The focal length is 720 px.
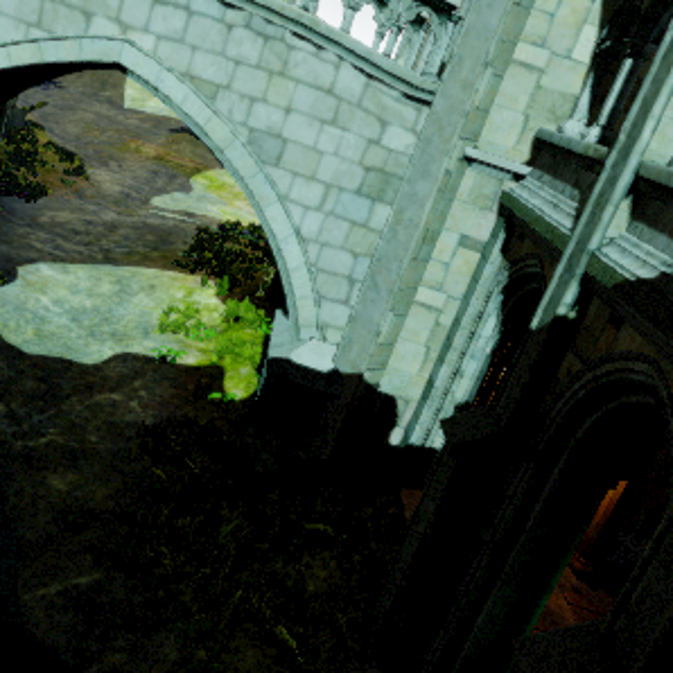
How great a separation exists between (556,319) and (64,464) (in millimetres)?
7007

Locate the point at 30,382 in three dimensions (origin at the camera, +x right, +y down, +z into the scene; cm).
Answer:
(-516, 73, 1171)

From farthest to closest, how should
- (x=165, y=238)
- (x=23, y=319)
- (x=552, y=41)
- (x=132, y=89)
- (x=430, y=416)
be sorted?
(x=132, y=89)
(x=165, y=238)
(x=23, y=319)
(x=430, y=416)
(x=552, y=41)

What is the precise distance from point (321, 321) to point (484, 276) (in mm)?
2549

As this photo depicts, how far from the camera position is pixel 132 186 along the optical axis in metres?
24.3

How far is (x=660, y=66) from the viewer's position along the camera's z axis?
6.97 m

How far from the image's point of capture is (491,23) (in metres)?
9.33

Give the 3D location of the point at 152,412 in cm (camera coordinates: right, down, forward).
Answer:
(-311, 119, 1194)

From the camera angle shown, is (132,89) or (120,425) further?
(132,89)

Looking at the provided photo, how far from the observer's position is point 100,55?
32.2ft

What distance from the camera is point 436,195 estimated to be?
1019cm

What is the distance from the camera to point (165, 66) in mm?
9857

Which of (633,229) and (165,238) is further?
(165,238)

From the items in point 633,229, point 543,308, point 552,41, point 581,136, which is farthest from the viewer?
point 552,41

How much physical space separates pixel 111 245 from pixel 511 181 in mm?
11017

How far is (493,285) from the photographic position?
10499 millimetres

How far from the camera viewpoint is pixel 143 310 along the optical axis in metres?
15.0

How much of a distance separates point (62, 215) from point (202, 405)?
9.81 metres

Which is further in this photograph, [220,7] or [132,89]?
[132,89]

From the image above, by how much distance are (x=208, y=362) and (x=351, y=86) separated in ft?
19.4

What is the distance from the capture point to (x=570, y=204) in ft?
28.2

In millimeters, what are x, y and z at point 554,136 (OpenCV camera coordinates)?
(2696, -2593, 9357)

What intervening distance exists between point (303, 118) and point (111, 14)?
10.4 ft
